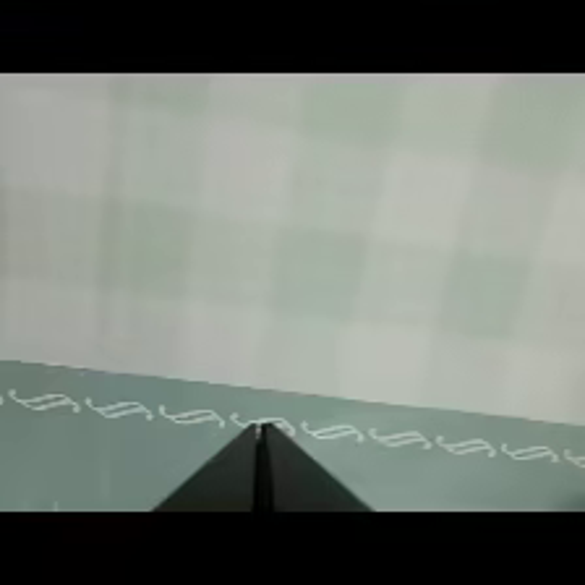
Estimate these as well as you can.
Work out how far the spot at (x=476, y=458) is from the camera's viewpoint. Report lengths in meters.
0.329

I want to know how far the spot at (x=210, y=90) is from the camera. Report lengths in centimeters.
25.8

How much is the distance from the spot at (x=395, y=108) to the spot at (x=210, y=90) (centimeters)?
8.2

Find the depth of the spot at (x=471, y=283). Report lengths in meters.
0.296

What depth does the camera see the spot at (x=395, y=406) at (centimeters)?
31.7

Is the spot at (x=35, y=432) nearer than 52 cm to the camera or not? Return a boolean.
true

